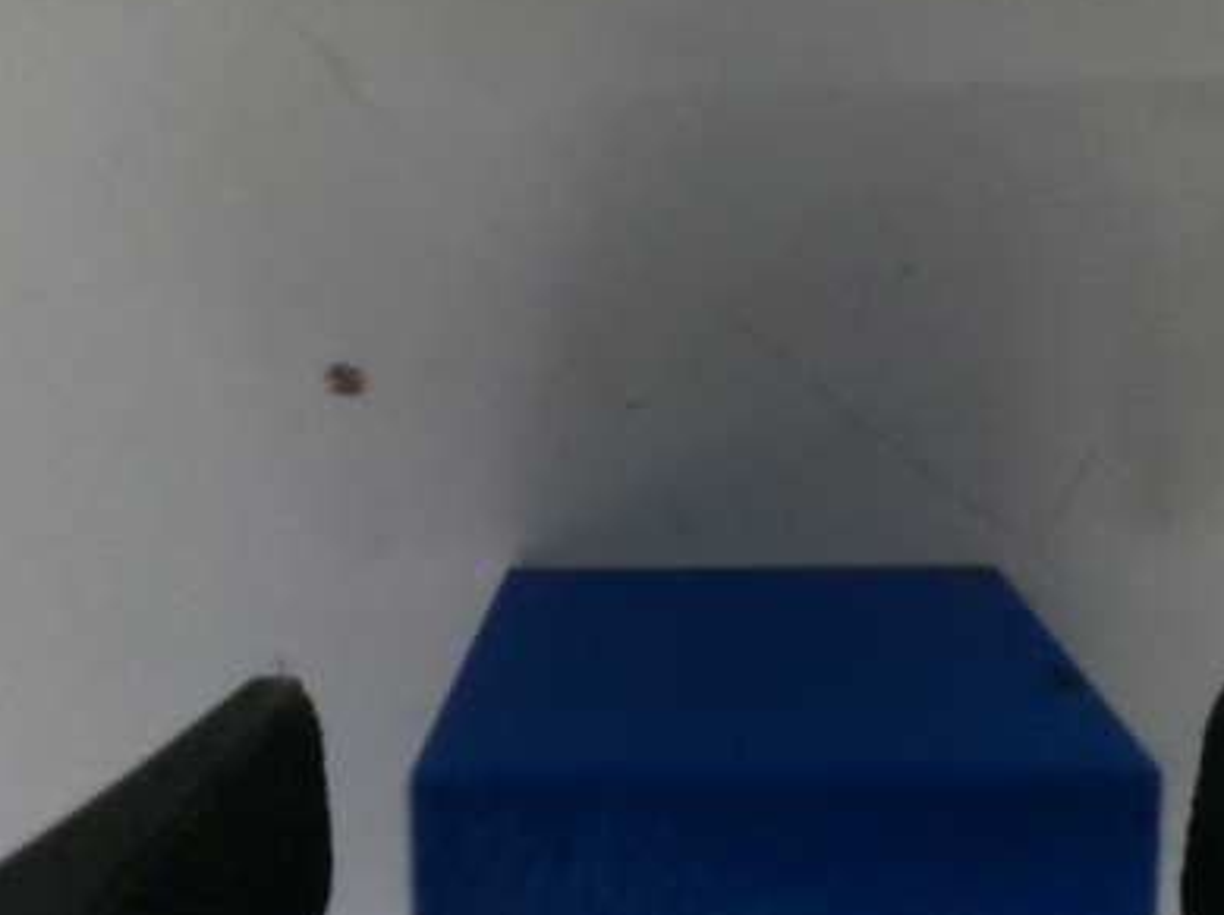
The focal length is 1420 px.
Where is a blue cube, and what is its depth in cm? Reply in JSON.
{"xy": [785, 778], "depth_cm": 10.9}
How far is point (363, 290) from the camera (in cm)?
15.3
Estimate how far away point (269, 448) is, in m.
0.156
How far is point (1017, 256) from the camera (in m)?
0.156
